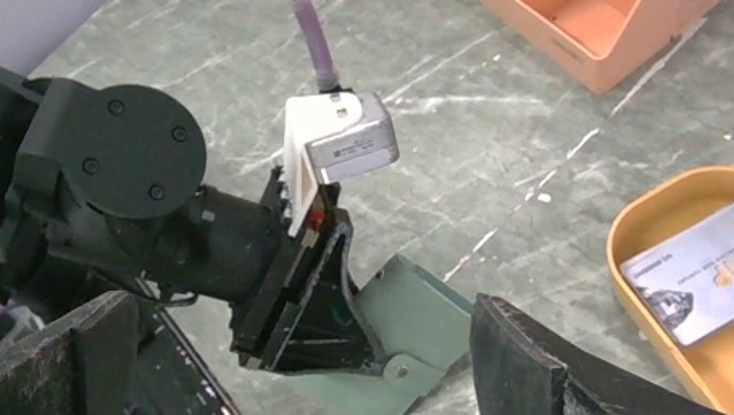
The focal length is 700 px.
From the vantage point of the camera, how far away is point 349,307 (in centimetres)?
39.2

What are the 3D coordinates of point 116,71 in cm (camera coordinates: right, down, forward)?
(-25.0, -13.5, 68.9)

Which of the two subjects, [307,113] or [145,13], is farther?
[145,13]

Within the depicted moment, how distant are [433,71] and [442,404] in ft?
0.86

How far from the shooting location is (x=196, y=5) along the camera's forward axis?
0.69m

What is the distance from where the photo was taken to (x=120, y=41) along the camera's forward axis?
0.71 m

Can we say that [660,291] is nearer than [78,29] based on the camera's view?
Yes

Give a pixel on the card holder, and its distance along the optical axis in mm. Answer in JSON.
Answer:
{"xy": [408, 328], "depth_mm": 432}

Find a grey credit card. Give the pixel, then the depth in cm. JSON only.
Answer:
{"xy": [721, 268], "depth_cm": 40.7}

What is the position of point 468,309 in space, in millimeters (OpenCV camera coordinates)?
(62, 63, 435)

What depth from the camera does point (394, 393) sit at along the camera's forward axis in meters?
0.44

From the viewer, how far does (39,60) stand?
0.75 metres

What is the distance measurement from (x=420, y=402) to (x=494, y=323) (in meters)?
0.34

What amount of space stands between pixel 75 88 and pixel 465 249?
296 mm

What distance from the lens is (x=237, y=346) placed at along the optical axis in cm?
36.9

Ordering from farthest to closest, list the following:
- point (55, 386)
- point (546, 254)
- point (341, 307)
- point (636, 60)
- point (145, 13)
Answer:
point (145, 13), point (636, 60), point (546, 254), point (341, 307), point (55, 386)

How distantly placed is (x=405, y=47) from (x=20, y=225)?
1.187 feet

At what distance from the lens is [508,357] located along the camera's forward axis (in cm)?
11.7

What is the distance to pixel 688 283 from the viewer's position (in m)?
0.41
